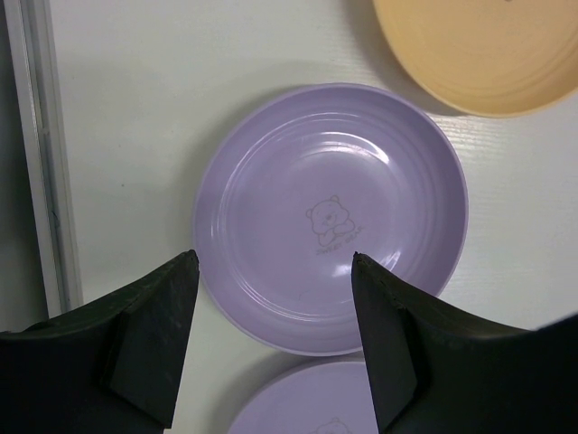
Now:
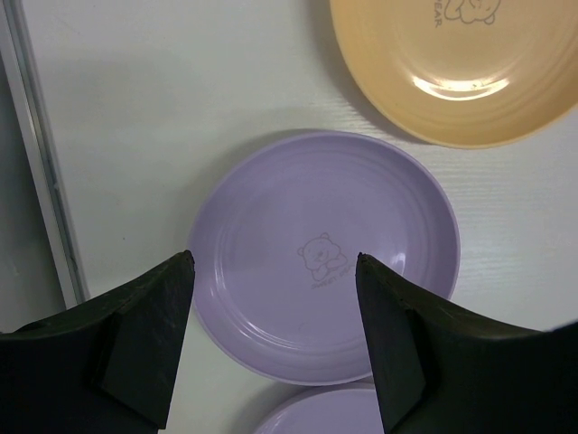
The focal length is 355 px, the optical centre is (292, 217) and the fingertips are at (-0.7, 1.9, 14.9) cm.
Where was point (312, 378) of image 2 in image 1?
[313, 348]
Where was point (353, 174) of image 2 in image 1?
[369, 134]
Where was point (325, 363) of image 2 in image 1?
[327, 332]
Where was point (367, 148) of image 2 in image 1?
[383, 107]
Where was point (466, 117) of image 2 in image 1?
[491, 84]
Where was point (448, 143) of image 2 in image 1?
[471, 110]
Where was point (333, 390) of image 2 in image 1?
[334, 361]
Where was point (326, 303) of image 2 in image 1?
[330, 270]
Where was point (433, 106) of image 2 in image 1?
[459, 71]
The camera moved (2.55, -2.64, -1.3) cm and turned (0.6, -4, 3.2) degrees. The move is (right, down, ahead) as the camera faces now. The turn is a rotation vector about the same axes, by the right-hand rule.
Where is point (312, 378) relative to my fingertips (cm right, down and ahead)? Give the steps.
Match in image 1: (313, 348)
Lens distortion: small
With the camera's turn undone = (313, 348) rotated by (-0.6, 4, -3.2) degrees = (346, 351)
Parallax in x = 346 - 312 = 34 px
Pixels from centre = 346 - 292 = 54 px
Depth = (focal length * move right - pixels from centre * move ahead) / parallax = (355 * 2.55 - 54 * (-1.3)) / 34 = (905.25 - (-70.2)) / 34 = 975.45 / 34 = 28.7 cm
Right of the camera = (x - centre x) * depth / focal length = (312 - 292) * 28.7 / 355 = 1.6 cm
Down from the camera = (y - centre y) * depth / focal length = (378 - 217) * 28.7 / 355 = 13.0 cm
From the fingertips = (right, down, depth) - fingertips = (1.6, 13.0, 28.7) - (-0.7, 1.9, 14.9) = (2.3, 11.1, 13.8) cm
Between the fingers? no
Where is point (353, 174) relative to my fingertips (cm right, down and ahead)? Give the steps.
Match in image 1: (369, 134)
Lens distortion: small
With the camera's turn undone = (369, 134) rotated by (-0.6, 4, -3.2) degrees = (390, 132)
Parallax in y = 132 - 174 = -42 px
Pixels from centre = 132 - 217 = -85 px
Depth = (focal length * move down - pixels from centre * move ahead) / parallax = (355 * (-2.64) - (-85) * (-1.3)) / (-42) = (-937.2 - 110.5) / (-42) = -1047.7 / (-42) = 24.9 cm
Right of the camera = (x - centre x) * depth / focal length = (353 - 292) * 24.9 / 355 = 4.3 cm
Down from the camera = (y - centre y) * depth / focal length = (174 - 217) * 24.9 / 355 = -3.0 cm
From the fingertips = (right, down, depth) - fingertips = (4.3, -3.0, 24.9) - (-0.7, 1.9, 14.9) = (5.0, -4.9, 10.0) cm
Between the fingers? no
